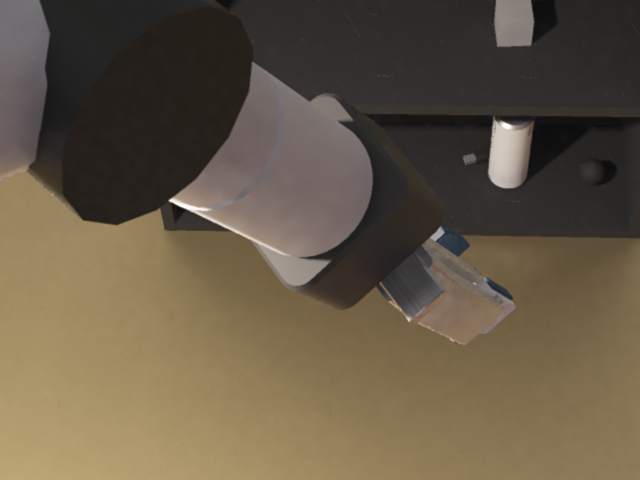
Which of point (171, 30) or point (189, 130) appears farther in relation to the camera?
point (189, 130)

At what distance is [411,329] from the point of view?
6.204 ft

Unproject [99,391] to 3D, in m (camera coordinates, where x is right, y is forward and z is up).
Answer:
(-0.283, 1.854, -0.194)

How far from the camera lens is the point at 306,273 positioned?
49.1 centimetres

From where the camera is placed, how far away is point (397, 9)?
1.857 metres

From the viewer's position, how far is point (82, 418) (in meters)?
1.832

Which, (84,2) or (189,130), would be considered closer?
(84,2)

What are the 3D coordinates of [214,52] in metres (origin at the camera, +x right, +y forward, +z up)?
(-0.026, 0.360, 0.047)

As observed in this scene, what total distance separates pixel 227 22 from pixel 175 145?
0.036m

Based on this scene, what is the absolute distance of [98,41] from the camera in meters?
0.334

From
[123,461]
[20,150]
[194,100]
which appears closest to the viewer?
[20,150]

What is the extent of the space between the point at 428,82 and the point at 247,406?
467 millimetres

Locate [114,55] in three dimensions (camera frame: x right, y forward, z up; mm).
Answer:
(-47, 331, 42)

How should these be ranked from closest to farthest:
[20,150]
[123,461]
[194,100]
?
[20,150] < [194,100] < [123,461]

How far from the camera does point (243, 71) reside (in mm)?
374

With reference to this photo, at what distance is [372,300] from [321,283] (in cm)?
143.0

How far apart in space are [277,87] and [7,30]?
4.54 inches

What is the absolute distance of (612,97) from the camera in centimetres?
175.8

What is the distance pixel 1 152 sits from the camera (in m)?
0.335

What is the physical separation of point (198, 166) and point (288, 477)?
1.423 metres

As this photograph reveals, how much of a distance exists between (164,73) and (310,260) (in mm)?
154

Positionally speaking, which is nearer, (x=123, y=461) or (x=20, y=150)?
(x=20, y=150)

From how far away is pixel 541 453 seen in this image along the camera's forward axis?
1.780m
